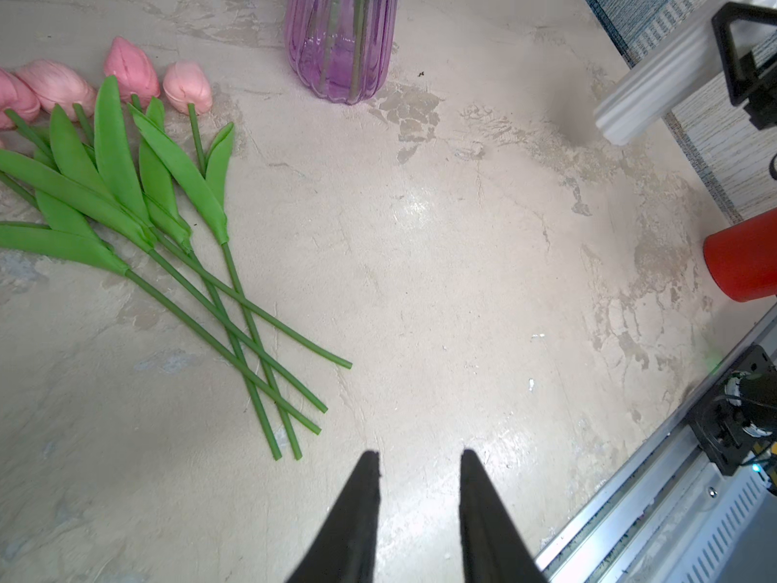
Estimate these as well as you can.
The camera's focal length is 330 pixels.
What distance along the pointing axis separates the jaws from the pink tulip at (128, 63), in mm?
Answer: Around 237 mm forward.
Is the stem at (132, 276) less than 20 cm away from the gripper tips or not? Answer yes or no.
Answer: no
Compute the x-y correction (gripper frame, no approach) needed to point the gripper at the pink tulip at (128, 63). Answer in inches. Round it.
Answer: Move 9 in to the left and 5 in up.
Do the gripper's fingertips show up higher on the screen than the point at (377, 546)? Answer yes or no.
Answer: Yes.
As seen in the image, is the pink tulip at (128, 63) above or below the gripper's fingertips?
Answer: The pink tulip at (128, 63) appears above the gripper's fingertips in the image.
